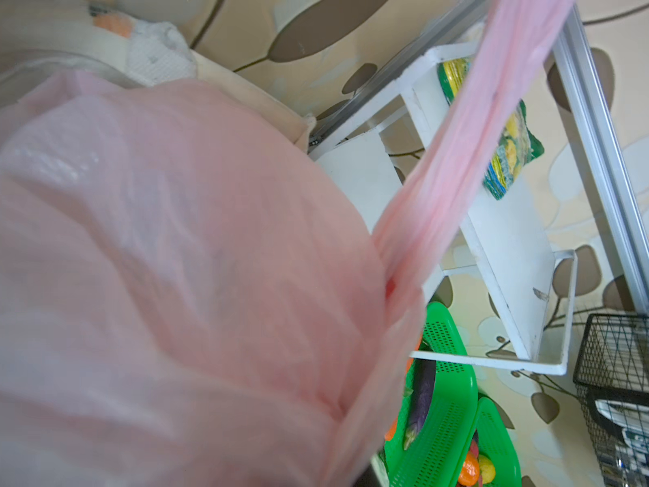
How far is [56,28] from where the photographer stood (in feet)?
0.463

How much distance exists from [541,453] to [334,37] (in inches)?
36.34

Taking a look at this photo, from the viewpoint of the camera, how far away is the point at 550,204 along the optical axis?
434 millimetres

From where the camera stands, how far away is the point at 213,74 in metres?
0.172

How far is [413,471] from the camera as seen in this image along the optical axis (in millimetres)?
537

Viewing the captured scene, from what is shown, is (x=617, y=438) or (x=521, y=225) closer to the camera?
(x=521, y=225)

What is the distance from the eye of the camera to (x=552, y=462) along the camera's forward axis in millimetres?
637

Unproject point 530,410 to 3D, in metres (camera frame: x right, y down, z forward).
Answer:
(0.472, 0.357, 0.620)

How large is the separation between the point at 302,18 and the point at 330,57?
0.335 feet

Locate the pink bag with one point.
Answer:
(147,253)

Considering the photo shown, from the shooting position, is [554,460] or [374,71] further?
[554,460]

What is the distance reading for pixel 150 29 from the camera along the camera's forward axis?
0.533 ft

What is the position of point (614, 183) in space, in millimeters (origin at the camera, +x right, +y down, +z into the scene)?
(387, -75, 361)

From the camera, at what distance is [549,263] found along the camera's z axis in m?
0.360

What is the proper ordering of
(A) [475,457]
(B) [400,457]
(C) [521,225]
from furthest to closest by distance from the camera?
(A) [475,457] → (B) [400,457] → (C) [521,225]

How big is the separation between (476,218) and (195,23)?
0.263 m

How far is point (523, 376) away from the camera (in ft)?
1.958

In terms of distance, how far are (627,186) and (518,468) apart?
70.1cm
